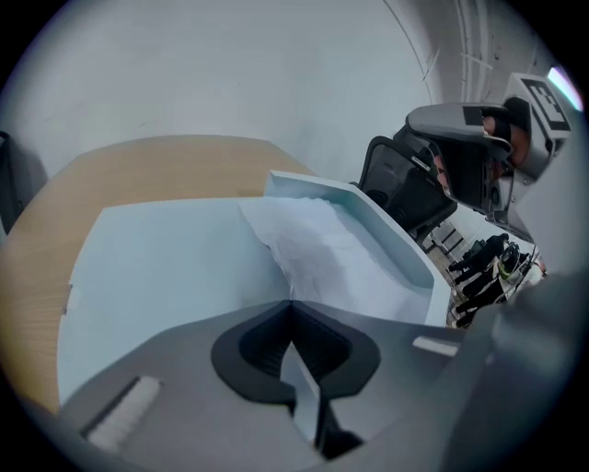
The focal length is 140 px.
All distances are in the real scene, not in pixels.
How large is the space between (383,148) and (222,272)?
82.2cm

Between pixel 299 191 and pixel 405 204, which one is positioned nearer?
pixel 299 191

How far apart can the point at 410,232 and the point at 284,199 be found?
0.817 metres

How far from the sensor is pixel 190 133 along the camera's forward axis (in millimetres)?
469

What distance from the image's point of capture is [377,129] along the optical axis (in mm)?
1057

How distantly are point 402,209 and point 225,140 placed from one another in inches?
37.54

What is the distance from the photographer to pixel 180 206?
0.182 meters

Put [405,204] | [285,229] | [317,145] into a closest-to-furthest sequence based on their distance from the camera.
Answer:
[285,229], [405,204], [317,145]

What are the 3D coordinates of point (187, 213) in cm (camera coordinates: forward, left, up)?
(17.8, 16.0, 3.1)

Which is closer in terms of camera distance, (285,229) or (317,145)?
(285,229)

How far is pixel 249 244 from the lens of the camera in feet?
0.572

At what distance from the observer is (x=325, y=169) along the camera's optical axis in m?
1.121

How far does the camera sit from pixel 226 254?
0.517 ft

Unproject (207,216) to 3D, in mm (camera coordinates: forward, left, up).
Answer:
(187, 129, 27)

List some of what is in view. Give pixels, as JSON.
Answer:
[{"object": "pale blue folder", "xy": [165, 268]}]

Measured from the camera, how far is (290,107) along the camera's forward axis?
61.8cm

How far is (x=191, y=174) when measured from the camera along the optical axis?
260 millimetres

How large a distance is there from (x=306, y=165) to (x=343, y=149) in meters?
0.398
